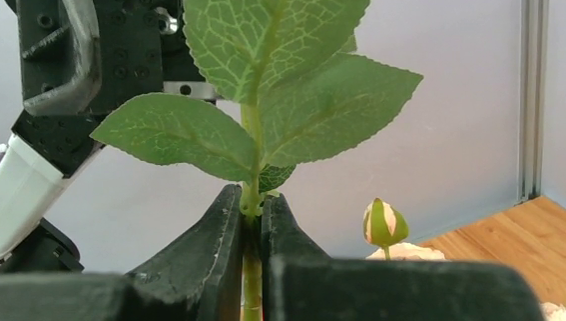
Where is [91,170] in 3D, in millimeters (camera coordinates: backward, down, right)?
(-722, 17, -327)

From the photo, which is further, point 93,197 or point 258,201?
point 93,197

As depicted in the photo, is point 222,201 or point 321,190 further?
point 321,190

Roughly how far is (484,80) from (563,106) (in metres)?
0.14

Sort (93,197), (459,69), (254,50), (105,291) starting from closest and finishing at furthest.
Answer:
(105,291), (254,50), (93,197), (459,69)

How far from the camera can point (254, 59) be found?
0.12 metres

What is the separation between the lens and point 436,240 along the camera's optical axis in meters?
0.88

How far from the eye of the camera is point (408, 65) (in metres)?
0.78

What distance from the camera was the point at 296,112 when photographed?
124mm

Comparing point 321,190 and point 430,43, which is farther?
point 321,190

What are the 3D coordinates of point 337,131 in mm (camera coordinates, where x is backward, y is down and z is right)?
(-125, -8, 16)

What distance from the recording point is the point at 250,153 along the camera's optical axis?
12.2 cm

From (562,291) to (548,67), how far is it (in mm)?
397

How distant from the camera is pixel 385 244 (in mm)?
286

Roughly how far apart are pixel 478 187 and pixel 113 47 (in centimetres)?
89.8

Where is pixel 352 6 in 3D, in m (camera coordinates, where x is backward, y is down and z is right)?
(-0.116, -0.042, 0.019)

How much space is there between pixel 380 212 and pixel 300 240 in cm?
19.6

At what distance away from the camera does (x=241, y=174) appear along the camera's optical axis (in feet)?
0.41

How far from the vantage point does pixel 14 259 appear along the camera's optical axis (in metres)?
0.43

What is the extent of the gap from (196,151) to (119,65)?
0.11 meters

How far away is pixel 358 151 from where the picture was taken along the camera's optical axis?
829 millimetres

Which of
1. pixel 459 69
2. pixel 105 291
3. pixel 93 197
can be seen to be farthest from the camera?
pixel 459 69

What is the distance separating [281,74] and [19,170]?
12.38 inches
